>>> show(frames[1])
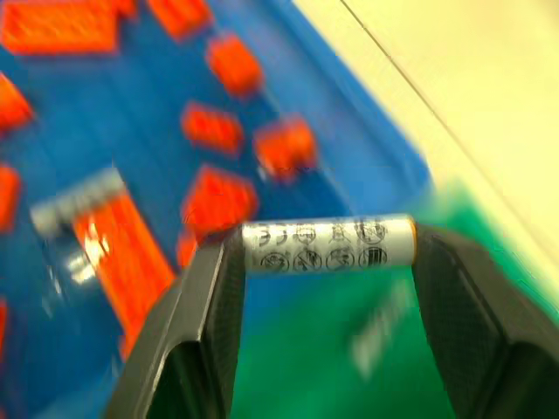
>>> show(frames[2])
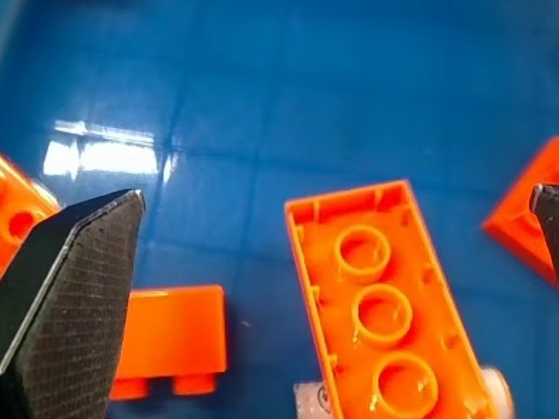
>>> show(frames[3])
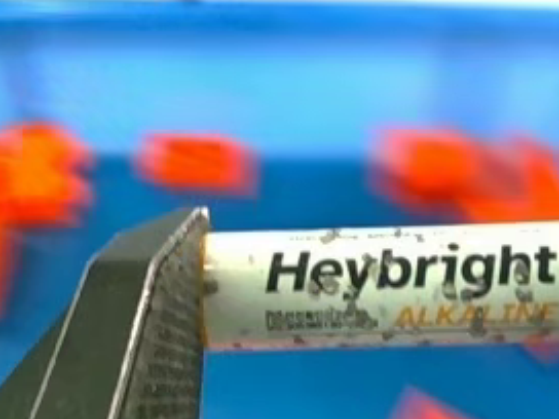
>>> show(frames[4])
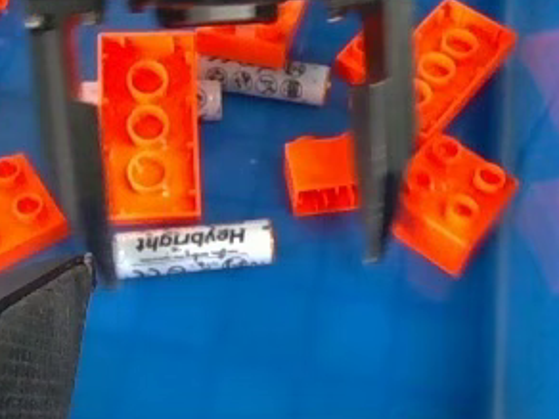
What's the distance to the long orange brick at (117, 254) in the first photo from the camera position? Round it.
roughly 19 centimetres
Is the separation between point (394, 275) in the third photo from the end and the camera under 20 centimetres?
yes
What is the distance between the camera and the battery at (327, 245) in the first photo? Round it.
roughly 9 centimetres
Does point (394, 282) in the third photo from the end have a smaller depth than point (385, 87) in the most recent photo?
yes
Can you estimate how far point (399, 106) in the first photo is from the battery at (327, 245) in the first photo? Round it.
roughly 16 centimetres
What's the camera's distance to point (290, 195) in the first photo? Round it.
roughly 20 centimetres
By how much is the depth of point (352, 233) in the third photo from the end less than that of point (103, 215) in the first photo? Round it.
6 centimetres
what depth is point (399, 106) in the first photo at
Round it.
roughly 22 centimetres
